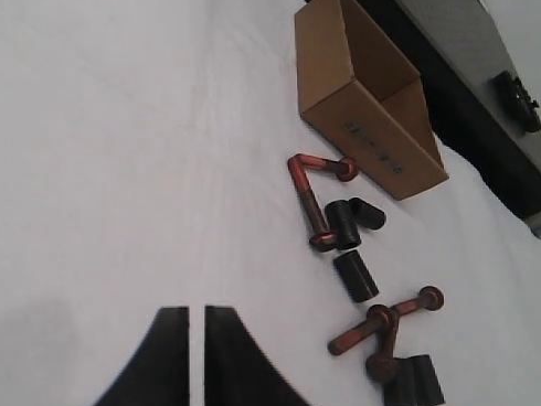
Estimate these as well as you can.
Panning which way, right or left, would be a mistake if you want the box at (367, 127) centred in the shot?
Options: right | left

left

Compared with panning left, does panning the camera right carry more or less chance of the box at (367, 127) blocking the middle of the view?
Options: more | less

more

